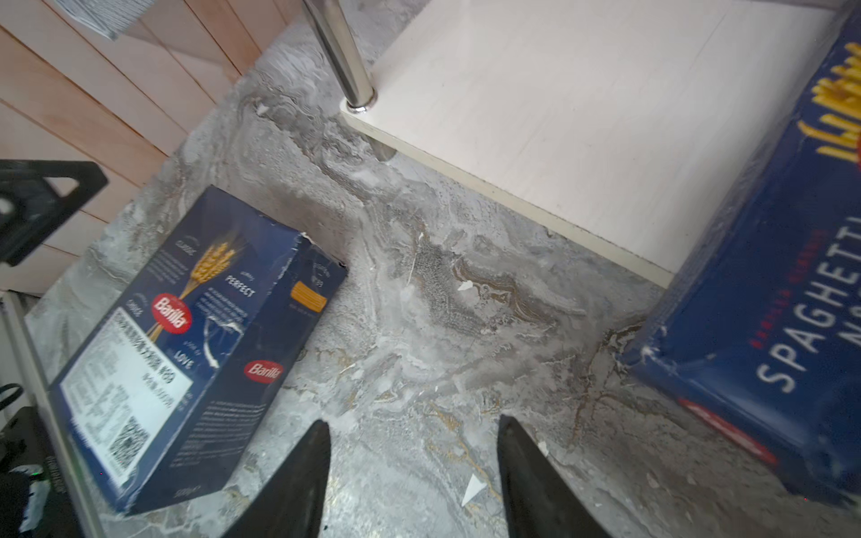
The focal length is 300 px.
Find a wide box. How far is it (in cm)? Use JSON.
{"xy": [166, 387], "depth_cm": 20.0}
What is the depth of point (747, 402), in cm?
10.2
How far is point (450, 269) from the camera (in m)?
0.258
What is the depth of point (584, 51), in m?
0.224
